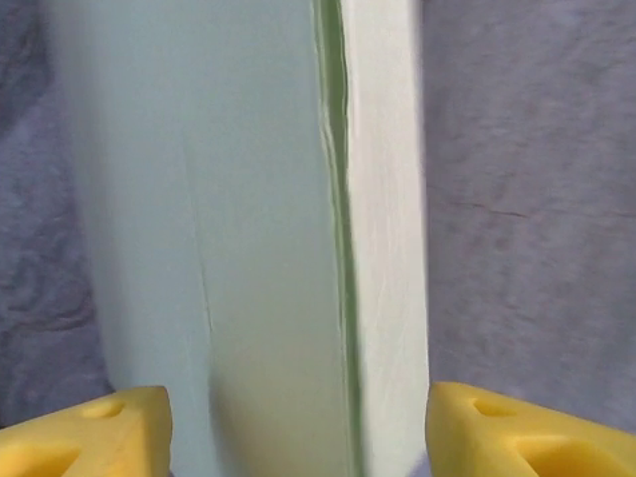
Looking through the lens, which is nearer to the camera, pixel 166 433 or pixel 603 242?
pixel 166 433

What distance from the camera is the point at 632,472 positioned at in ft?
0.209

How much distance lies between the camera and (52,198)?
24.0 cm

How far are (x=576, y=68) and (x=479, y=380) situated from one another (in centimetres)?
9.3

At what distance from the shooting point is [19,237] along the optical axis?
257 mm

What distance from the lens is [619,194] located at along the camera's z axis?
0.139m

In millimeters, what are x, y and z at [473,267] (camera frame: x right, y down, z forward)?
(46, 9, 159)

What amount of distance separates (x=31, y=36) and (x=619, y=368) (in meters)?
0.263

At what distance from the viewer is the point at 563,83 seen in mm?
141

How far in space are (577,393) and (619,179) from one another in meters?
0.060

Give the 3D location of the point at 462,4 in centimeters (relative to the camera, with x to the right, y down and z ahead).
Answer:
(4.1, -6.7, 14.8)

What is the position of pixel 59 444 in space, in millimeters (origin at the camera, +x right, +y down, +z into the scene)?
(-35, 28, 70)

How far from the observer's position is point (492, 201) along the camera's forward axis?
0.504 ft

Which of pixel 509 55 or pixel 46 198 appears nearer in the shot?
pixel 509 55

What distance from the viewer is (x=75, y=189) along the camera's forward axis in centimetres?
23.2

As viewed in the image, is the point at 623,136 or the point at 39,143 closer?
the point at 623,136

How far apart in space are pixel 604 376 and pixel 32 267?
0.812 feet

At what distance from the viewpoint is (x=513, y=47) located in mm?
145

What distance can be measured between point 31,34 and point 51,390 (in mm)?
176

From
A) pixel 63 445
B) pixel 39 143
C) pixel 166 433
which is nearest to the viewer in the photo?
pixel 63 445

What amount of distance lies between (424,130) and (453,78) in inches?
0.67

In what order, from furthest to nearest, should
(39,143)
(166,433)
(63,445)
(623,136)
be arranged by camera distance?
1. (39,143)
2. (623,136)
3. (166,433)
4. (63,445)

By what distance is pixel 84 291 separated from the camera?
24.0cm
